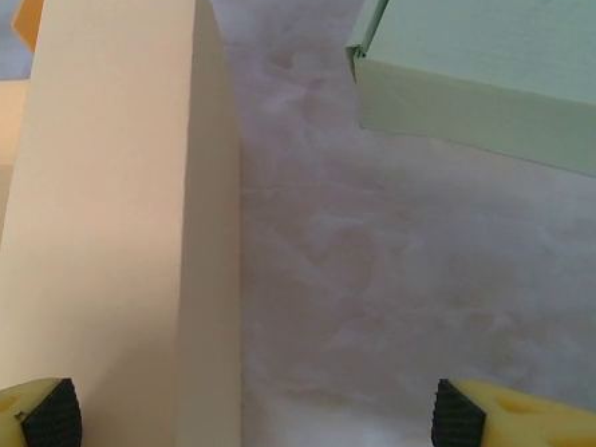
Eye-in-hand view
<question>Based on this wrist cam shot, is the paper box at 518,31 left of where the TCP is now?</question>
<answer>no</answer>
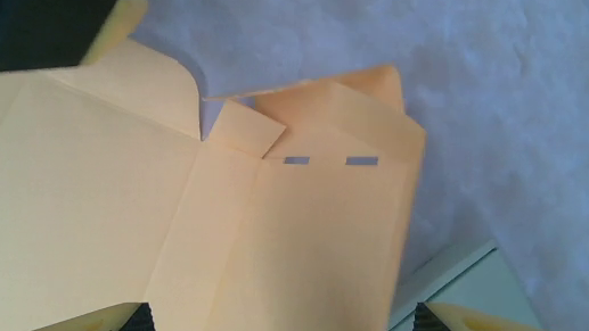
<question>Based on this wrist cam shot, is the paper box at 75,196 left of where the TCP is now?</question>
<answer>yes</answer>
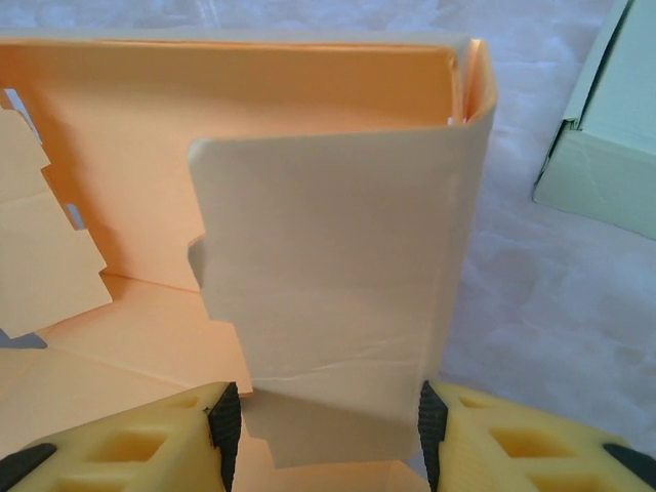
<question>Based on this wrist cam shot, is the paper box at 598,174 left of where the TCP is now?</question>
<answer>no</answer>
